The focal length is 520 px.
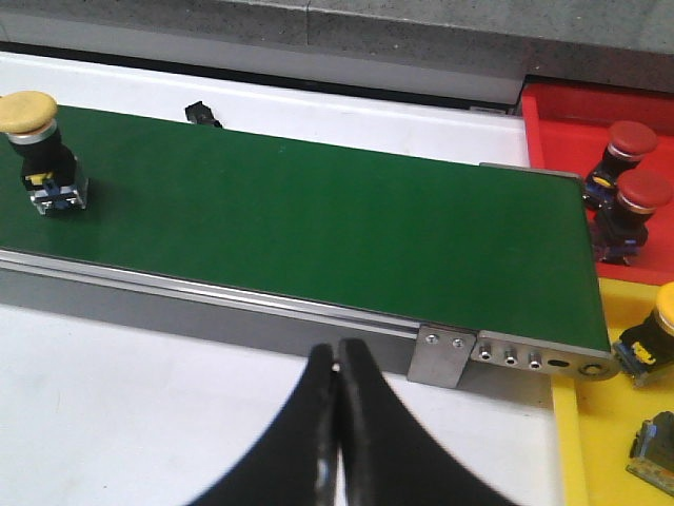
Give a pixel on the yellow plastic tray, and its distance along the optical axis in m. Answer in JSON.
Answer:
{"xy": [600, 443], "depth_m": 0.327}

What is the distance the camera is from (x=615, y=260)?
16.34 inches

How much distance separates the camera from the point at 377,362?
350mm

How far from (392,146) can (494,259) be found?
0.22 m

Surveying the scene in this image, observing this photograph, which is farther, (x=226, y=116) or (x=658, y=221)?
(x=226, y=116)

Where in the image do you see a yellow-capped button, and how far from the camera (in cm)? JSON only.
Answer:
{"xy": [653, 338], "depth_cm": 32.5}

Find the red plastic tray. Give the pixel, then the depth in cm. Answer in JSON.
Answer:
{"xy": [557, 127], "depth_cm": 54.1}

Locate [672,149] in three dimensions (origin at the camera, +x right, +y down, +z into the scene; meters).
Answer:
(0.337, -0.091, 0.521)

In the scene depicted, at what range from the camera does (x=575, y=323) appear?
1.006 ft

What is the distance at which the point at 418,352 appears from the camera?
0.32 m

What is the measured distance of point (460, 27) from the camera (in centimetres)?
48.6

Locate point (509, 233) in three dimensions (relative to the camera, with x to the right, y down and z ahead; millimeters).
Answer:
(119, -5, 352)

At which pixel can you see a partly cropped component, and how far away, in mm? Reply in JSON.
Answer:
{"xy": [655, 449], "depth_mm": 295}

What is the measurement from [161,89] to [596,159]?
0.46 m

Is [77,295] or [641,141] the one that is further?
[641,141]

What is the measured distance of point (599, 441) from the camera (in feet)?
1.07

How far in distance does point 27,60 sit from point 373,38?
0.40 m

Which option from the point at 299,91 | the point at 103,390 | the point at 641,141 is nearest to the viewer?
the point at 103,390

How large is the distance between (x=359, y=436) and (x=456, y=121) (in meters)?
0.51

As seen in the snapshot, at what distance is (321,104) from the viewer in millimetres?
563

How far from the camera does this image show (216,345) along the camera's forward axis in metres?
0.37
